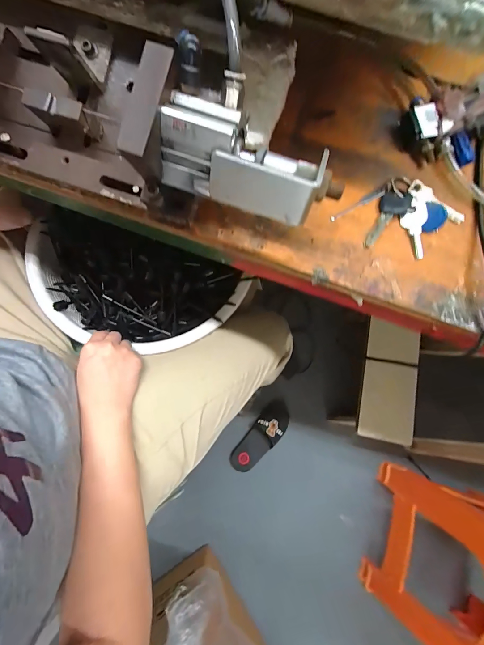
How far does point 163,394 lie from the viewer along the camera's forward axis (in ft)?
1.214

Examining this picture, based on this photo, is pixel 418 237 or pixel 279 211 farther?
pixel 418 237

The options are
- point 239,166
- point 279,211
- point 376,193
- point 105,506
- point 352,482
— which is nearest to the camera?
point 239,166

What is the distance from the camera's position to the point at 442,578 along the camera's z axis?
1006 millimetres

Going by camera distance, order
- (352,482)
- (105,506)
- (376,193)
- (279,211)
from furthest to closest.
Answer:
(352,482), (376,193), (105,506), (279,211)

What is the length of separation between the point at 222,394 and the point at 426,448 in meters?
0.799

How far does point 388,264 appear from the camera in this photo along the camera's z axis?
11.19 inches

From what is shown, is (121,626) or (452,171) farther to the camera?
(452,171)

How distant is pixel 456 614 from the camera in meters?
0.827

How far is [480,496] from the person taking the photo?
80.9 centimetres

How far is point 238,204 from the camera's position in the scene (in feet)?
0.753

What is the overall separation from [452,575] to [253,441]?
2.749 feet

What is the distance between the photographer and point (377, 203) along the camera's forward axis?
29.7 centimetres

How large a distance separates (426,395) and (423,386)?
31 mm

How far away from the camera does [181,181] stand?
0.232m

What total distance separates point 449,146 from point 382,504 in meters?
0.996

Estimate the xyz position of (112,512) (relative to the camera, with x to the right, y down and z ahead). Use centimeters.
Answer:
(-11.6, 16.9, 26.2)

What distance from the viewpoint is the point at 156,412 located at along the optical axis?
0.357m

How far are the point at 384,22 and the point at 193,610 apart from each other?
751 mm

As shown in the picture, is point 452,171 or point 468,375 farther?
point 468,375

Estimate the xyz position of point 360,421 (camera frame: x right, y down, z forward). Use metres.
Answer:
(0.319, 0.266, 0.787)

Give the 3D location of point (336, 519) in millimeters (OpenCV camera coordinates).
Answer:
(298, 619, 925)

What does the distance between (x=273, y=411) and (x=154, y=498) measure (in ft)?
2.170
